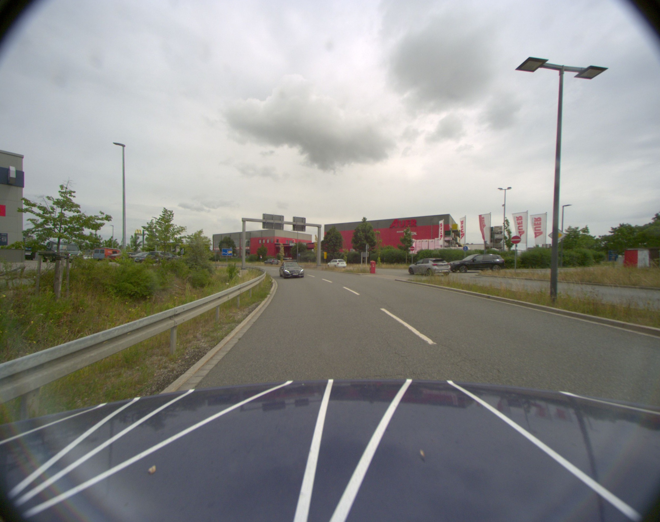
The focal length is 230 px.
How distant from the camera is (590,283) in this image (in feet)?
35.9

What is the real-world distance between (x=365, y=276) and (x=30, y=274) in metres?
19.0

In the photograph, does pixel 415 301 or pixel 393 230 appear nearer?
pixel 415 301

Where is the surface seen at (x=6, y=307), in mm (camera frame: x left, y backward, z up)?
(10118, -7211, -1357)

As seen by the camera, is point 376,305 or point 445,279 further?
point 445,279

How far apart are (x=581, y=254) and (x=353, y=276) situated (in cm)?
3047

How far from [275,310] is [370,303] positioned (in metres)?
3.45

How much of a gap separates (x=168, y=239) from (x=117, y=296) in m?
6.97

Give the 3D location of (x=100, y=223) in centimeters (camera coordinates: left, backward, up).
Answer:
(985, -990, 172)

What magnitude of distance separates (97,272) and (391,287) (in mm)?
14829

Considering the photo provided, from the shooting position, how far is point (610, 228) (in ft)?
200

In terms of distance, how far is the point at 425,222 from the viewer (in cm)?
5606

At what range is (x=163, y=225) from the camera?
17451 millimetres

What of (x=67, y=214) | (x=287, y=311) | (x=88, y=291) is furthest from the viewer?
(x=88, y=291)

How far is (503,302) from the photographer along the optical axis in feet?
25.3

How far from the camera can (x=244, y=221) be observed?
3021 cm

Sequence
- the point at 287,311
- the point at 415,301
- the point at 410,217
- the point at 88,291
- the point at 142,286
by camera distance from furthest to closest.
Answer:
the point at 410,217 → the point at 142,286 → the point at 88,291 → the point at 415,301 → the point at 287,311

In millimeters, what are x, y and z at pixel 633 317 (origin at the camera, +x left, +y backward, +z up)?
(-6786, -5211, -1205)

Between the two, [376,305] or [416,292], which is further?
[416,292]

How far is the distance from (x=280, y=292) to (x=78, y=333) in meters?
7.63

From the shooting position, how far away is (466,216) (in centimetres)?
3307

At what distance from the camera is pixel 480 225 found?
31.1 metres

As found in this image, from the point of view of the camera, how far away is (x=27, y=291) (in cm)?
857
